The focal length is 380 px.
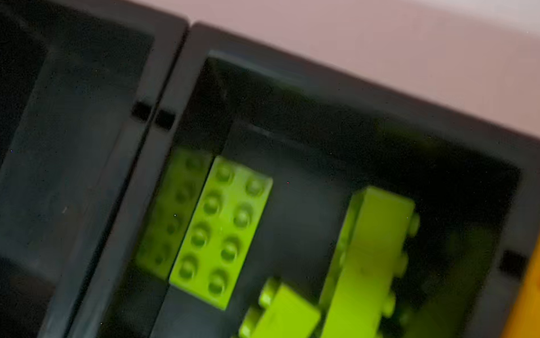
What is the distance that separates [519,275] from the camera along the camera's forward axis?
119mm

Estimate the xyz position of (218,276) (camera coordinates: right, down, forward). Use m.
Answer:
(-0.026, 0.049, 0.181)

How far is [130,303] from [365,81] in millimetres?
112

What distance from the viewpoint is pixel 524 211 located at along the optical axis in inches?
4.74

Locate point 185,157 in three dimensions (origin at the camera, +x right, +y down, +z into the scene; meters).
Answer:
(-0.034, -0.004, 0.145)

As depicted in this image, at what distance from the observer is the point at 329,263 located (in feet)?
0.625

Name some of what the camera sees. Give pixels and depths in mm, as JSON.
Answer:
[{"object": "black rectangular bin", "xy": [361, 91], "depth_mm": 127}]

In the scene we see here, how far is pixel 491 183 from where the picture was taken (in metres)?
0.136

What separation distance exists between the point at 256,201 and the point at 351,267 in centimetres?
5.1

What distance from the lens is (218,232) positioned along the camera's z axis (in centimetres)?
18.4

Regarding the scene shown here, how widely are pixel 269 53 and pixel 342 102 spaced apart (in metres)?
0.028

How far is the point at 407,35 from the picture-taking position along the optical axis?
21.2 centimetres

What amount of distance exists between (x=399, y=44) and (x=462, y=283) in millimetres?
124

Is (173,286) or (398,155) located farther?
(173,286)

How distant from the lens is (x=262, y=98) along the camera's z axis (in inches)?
5.98

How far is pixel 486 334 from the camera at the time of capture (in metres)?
0.117

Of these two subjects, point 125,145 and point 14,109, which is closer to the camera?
point 125,145

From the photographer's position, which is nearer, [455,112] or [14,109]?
[455,112]
